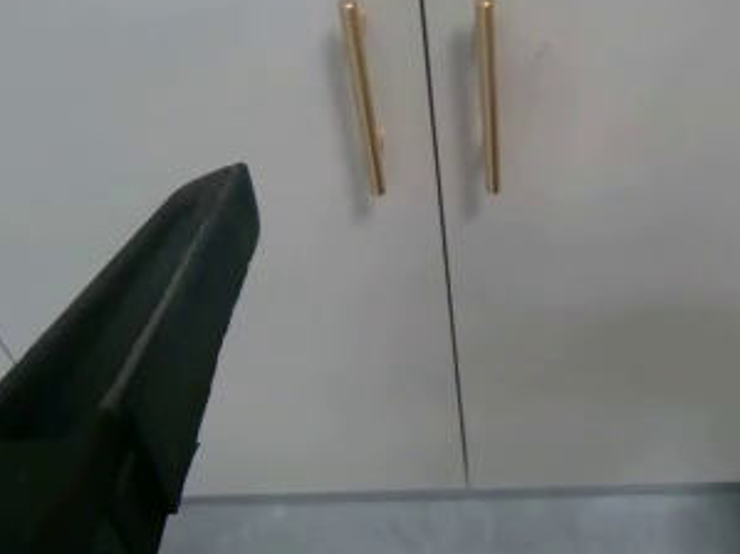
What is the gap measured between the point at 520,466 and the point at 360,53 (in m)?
0.532

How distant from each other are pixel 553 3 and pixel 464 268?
0.789 ft

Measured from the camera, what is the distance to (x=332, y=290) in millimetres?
682

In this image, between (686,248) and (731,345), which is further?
(731,345)

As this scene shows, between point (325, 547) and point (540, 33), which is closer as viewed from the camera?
point (540, 33)

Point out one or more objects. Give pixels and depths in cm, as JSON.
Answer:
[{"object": "cabinet doors", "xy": [456, 189], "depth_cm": 58.7}]

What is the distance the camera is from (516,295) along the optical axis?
2.181 ft

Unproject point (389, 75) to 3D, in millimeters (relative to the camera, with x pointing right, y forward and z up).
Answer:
(12, 522, 131)

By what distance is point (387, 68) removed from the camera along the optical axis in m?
0.519

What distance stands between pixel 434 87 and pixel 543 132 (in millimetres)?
82

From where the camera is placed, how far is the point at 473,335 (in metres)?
0.707

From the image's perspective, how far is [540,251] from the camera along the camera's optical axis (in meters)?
0.626

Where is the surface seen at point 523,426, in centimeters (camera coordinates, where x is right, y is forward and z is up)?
(15.2, 80.5, -15.0)

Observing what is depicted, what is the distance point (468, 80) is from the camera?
517 millimetres

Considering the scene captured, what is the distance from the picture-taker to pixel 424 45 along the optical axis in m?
0.504

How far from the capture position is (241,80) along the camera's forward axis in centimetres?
53.9

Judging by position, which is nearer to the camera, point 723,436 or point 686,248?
point 686,248

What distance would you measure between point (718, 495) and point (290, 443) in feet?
1.720
